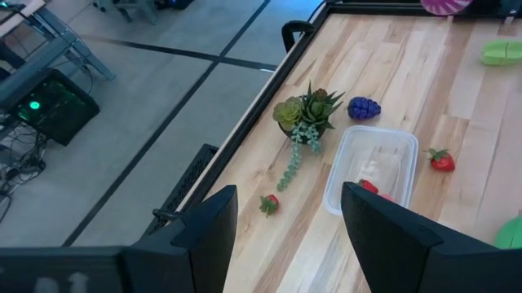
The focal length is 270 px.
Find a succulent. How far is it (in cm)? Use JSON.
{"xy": [287, 115], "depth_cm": 51.3}
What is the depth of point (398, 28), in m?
0.661
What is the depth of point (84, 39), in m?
3.470
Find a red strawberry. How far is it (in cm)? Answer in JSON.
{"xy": [269, 207], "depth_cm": 47.8}
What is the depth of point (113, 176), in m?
1.891
